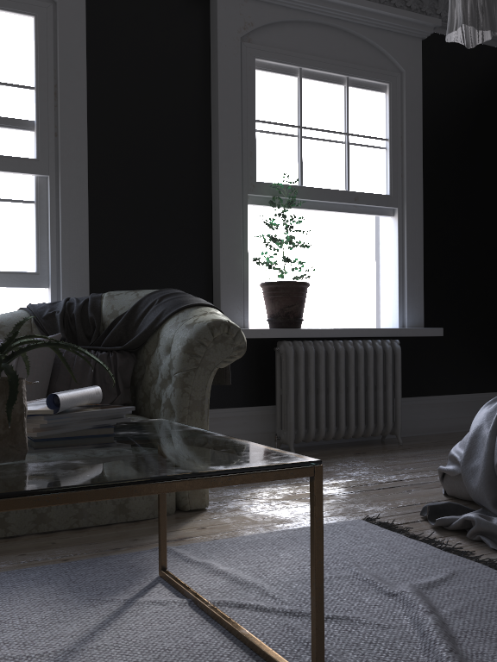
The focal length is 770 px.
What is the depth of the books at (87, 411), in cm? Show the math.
Opposite edges: (27, 410), (134, 410)
True size ≈ 31.4 cm
Apparent size = 134 - 27 = 107 px
Depth = focal length × true size / apparent size = 770 × 31.4 / 107 = 226.0 cm
